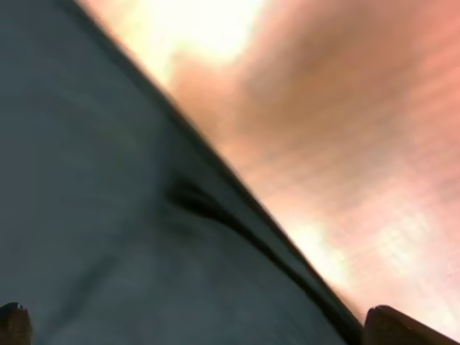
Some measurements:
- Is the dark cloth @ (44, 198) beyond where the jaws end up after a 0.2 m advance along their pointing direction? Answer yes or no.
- no
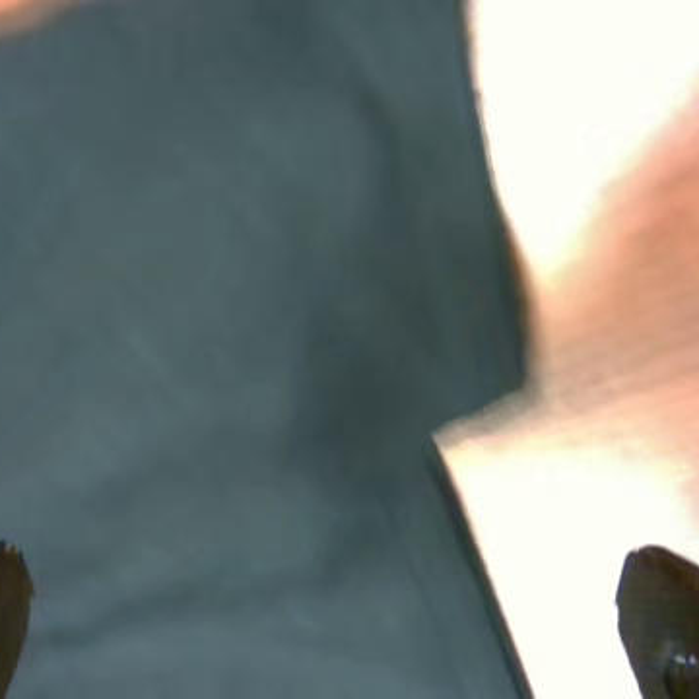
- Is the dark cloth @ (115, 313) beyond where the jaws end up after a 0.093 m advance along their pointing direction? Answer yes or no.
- yes
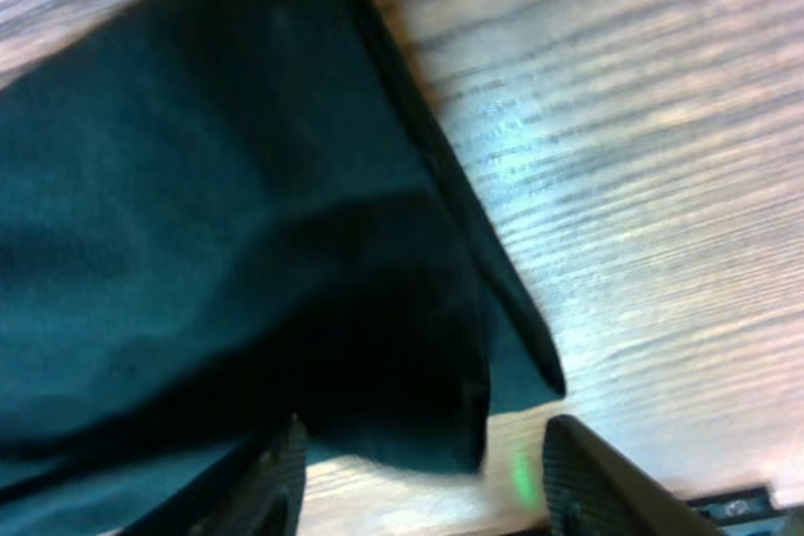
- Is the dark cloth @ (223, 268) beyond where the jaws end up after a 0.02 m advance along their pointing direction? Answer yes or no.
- yes
